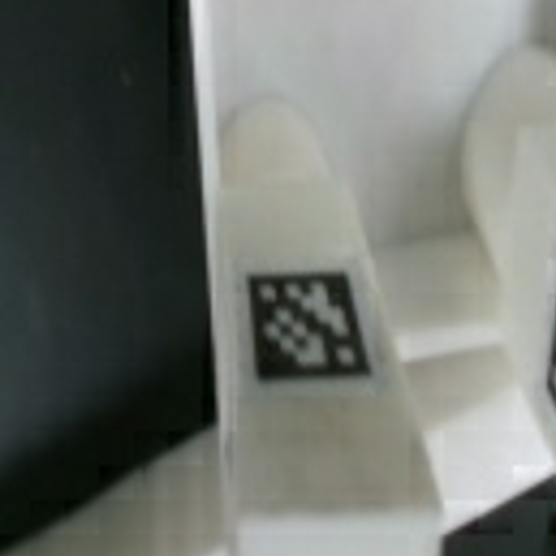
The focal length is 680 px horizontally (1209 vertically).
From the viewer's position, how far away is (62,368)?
0.194m

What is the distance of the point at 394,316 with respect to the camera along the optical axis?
6.83 inches

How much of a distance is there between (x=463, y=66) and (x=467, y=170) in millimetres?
15

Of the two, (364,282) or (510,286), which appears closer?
(364,282)

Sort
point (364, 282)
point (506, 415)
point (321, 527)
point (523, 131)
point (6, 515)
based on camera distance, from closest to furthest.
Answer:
1. point (321, 527)
2. point (364, 282)
3. point (523, 131)
4. point (506, 415)
5. point (6, 515)

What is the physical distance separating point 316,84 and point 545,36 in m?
0.058

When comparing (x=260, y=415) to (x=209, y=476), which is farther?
(x=209, y=476)

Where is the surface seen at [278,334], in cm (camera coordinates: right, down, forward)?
(0.0, 0.6, 12.4)

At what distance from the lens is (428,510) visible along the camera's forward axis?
0.104 m

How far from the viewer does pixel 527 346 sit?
15.7cm

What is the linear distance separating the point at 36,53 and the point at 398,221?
10.0 cm

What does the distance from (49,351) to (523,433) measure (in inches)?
5.03

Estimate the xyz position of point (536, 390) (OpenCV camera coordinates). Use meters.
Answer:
(0.055, 0.013, 0.153)

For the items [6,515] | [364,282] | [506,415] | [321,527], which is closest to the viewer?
[321,527]

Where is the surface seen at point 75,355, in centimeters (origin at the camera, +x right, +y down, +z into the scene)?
(-5.8, 1.3, 19.3)

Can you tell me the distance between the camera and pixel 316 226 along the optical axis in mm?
144

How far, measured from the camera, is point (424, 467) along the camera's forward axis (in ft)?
0.354

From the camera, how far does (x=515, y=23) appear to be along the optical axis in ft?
0.584

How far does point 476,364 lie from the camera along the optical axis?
17.7cm

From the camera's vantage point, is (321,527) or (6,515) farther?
(6,515)

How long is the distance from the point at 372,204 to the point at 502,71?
1.46 inches

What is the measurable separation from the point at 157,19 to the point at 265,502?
91 mm

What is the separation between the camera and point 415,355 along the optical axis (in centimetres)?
17.1
